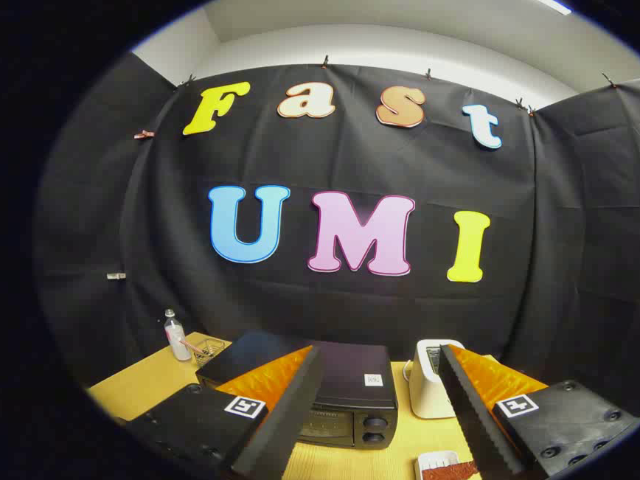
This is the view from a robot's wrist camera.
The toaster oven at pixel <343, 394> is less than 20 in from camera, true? yep
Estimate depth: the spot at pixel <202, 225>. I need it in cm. It's about 87 cm away.
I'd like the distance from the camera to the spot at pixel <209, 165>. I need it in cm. Its depth is about 87 cm.
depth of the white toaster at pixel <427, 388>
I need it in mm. Its depth is about 345 mm.
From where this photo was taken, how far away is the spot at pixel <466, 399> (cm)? The spot at pixel <466, 399> sits about 6 cm away.
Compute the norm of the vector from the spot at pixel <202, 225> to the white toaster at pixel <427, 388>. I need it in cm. My estimate is 92 cm.
